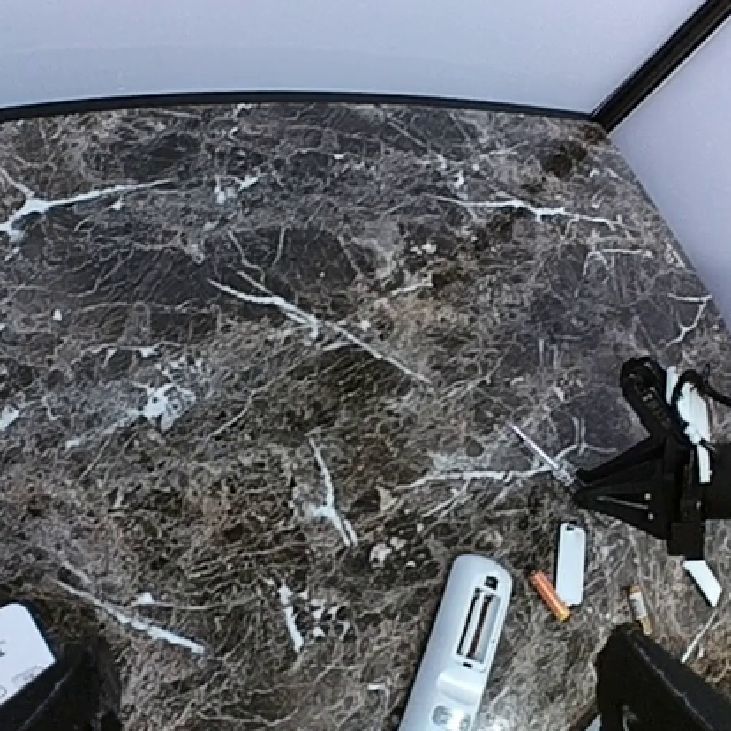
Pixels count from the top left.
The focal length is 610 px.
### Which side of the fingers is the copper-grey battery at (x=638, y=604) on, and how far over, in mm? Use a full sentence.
Taken left-right from the claw, the copper-grey battery at (x=638, y=604) is located 228 millimeters right.

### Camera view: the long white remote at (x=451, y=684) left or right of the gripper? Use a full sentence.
Relative to the end effector, the long white remote at (x=451, y=684) falls on the right.

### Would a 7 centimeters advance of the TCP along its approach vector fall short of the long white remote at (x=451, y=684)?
Yes

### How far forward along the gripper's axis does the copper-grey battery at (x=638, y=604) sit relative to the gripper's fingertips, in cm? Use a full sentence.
Looking down the gripper's axis, the fingertips are behind the copper-grey battery at (x=638, y=604) by 23.7 centimeters.

